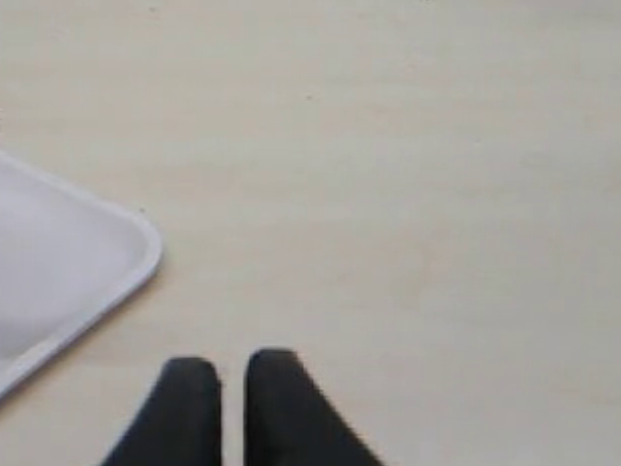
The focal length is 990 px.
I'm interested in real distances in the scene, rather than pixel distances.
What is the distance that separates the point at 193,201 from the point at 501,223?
14.2cm

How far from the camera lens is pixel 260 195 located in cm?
47.2

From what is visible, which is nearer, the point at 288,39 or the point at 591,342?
the point at 591,342

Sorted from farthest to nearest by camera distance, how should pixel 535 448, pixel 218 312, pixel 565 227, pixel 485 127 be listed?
pixel 485 127 > pixel 565 227 > pixel 218 312 > pixel 535 448

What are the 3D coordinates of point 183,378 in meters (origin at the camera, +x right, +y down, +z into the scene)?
(-0.014, 0.016, 0.108)

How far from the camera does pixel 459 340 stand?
1.319 feet

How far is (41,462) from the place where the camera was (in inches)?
13.13

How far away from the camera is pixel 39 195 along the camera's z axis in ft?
1.483

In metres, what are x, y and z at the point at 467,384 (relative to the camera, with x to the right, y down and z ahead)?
(0.058, 0.056, 0.382)

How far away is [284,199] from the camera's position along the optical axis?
18.51 inches

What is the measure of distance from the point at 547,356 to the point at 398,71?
0.238 m

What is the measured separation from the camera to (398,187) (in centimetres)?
48.5

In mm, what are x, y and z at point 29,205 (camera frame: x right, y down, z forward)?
(-130, -12, 448)

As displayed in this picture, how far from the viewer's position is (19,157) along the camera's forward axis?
0.484m

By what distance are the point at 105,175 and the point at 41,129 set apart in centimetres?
5.7

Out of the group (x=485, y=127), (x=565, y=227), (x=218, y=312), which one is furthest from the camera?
(x=485, y=127)

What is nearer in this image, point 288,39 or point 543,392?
point 543,392

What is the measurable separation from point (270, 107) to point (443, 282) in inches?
6.39

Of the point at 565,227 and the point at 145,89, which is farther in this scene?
the point at 145,89

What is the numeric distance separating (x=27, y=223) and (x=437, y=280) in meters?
0.182

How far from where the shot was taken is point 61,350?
377 mm

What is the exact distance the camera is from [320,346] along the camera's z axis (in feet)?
1.286

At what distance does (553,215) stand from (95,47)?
0.285 m
